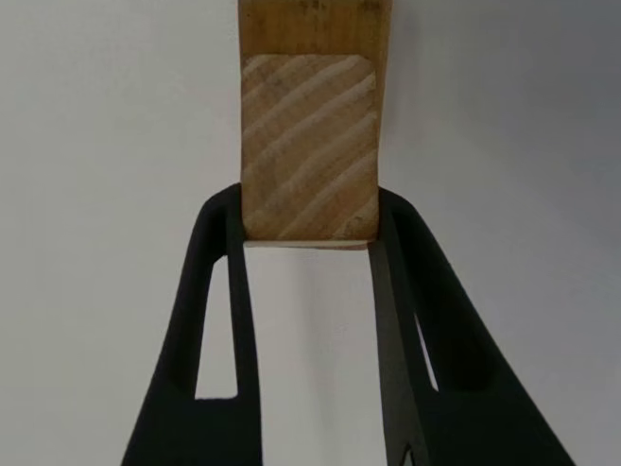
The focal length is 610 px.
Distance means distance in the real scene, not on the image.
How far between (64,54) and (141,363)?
132 millimetres

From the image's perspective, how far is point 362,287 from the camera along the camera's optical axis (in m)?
0.211

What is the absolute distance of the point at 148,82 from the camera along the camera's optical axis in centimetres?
17.6

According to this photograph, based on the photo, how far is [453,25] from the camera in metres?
0.157

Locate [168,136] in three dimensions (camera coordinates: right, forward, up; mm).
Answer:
(-44, 186, 30)

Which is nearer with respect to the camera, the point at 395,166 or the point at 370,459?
the point at 395,166

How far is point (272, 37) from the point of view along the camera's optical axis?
10.1 centimetres

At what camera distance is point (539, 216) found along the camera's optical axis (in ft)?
0.612

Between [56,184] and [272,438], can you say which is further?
[272,438]

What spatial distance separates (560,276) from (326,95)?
127 millimetres

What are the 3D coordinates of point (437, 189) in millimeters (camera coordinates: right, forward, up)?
(37, 185, 13)

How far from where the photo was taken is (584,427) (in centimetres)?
23.9

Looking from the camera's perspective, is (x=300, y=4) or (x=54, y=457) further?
(x=54, y=457)

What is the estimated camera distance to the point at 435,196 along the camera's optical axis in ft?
0.612

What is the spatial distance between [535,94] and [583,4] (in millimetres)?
24

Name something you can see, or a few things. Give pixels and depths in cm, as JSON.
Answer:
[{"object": "rectangular block", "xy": [315, 26], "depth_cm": 10.1}, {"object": "triangular block", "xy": [310, 145], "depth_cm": 10.5}]

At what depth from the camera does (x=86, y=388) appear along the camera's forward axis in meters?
0.266

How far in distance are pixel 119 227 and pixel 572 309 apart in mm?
155
